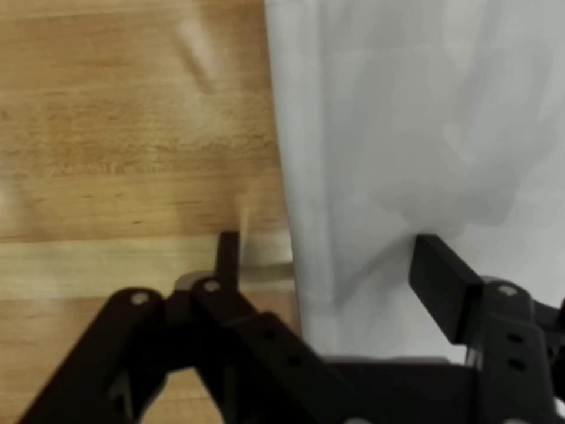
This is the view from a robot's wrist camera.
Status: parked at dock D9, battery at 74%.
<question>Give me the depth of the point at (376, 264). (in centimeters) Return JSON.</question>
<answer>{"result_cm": 17.0}</answer>
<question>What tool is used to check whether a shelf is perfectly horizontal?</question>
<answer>A spirit level</answer>
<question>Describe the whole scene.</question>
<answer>A black gripper reaches in from the bottom of the picture over a wooden surface with visible grain. A white, cloth-like sheet with a straight left edge covers the right side of the surface.</answer>
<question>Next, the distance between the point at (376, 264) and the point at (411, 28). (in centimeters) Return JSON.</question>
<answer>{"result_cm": 8.4}</answer>
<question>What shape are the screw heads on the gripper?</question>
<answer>Round</answer>
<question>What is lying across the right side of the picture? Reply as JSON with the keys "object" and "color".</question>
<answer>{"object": "cloth-like sheet", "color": "white"}</answer>
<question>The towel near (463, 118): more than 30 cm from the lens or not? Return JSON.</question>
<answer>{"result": false}</answer>
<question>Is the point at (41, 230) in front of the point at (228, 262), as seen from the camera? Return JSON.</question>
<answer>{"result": false}</answer>
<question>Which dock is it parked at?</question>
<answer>Dock D9</answer>
